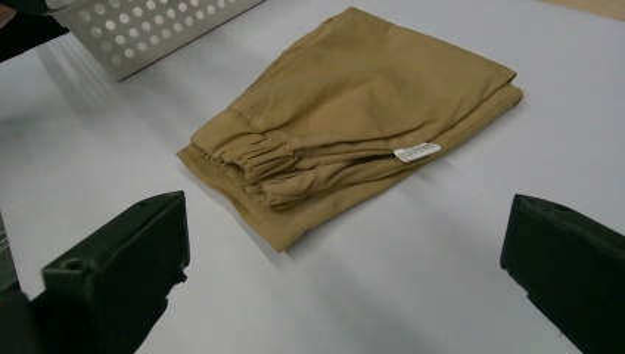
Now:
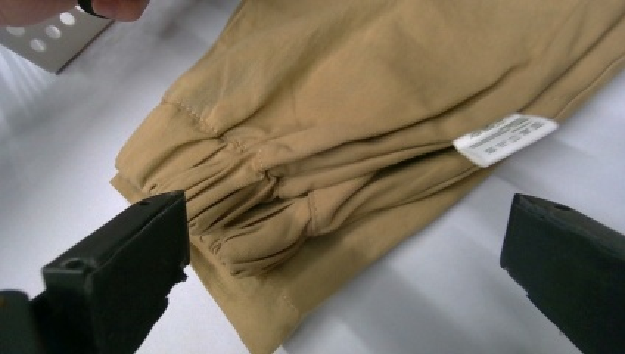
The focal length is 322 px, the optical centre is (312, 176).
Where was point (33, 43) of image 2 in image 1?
[113, 58]
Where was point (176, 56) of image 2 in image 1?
[221, 86]
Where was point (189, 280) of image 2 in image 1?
[226, 219]
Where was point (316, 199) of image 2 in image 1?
[319, 170]
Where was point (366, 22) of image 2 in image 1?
[354, 87]
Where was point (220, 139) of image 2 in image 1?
[263, 135]
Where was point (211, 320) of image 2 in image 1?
[240, 241]
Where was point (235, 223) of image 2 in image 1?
[270, 178]
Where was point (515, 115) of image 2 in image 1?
[424, 143]
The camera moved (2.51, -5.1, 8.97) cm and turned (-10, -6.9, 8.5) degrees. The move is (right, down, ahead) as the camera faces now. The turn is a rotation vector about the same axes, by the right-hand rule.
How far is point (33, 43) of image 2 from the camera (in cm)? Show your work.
In image 1: (113, 58)
Lens distortion: small
Corrected for the turn = (113, 58) rotated by (10, 6.9, -8.5) degrees = (132, 30)
Disparity in x = 132 − 33 = 99 px
Pixels from centre = 132 − 312 = -180 px
Depth = (focal length × move right − pixels from centre × move ahead) ÷ disparity = (322 × 2.51 − (-180) × 8.97) ÷ 99 = (808.22 − (-1614.6)) ÷ 99 = 2422.82 ÷ 99 = 24.5 cm
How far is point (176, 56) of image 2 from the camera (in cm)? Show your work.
In image 1: (221, 86)
Lens distortion: small
Corrected for the turn = (221, 86) rotated by (10, 6.9, -8.5) degrees = (241, 38)
Disparity in x = 241 − 176 = 65 px
Pixels from centre = 241 − 312 = -71 px
Depth = (focal length × move right − pixels from centre × move ahead) ÷ disparity = (322 × 2.51 − (-71) × 8.97) ÷ 65 = (808.22 − (-636.87)) ÷ 65 = 1445.09 ÷ 65 = 22.2 cm
